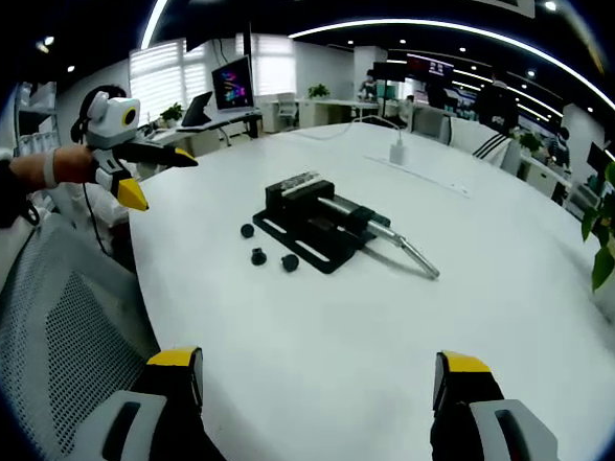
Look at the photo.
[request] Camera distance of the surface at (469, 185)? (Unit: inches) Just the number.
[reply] 17.9
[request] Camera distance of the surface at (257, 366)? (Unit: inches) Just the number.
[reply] 5.8
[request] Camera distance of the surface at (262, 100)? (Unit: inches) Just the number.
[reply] 161.9
